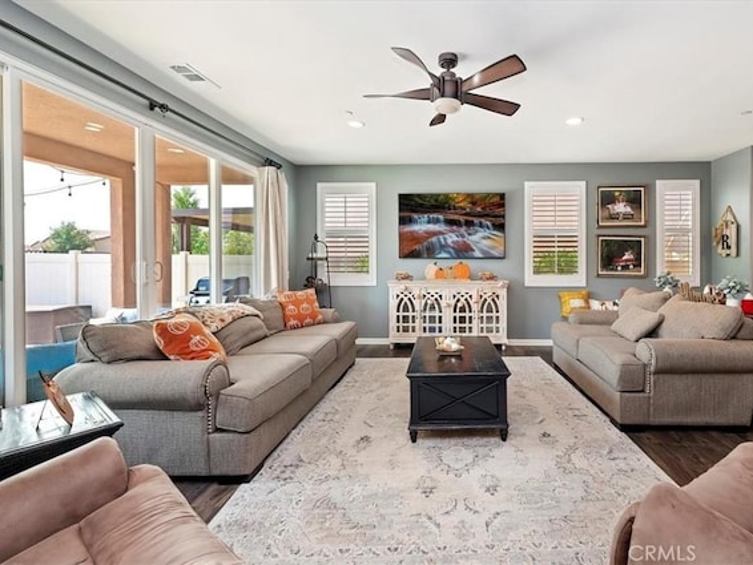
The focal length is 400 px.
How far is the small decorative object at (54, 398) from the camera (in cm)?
168.6
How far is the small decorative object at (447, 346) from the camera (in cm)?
320.3
